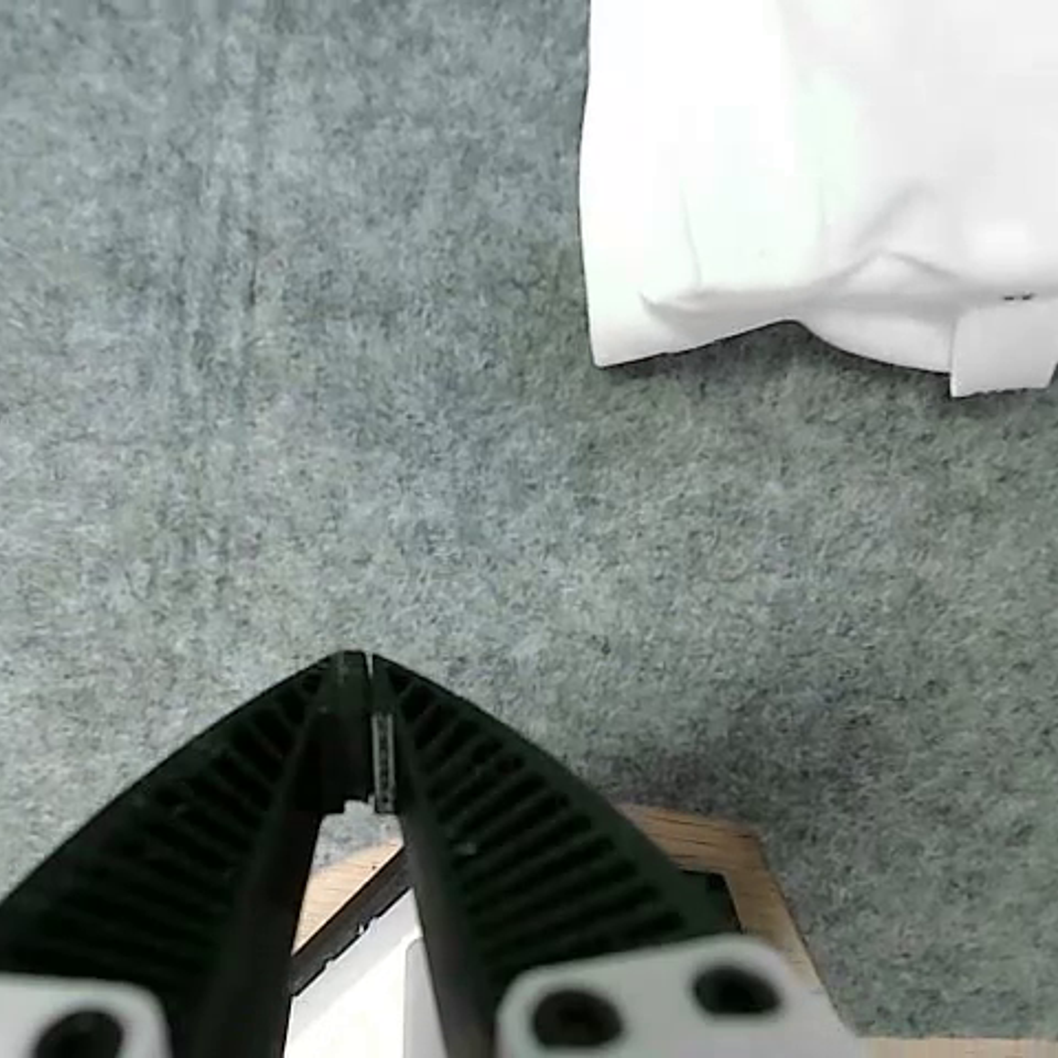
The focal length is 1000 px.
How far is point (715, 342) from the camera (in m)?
0.17
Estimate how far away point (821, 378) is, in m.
0.17
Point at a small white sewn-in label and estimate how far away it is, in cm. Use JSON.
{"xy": [1008, 340], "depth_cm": 16.3}
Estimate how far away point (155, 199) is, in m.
0.16
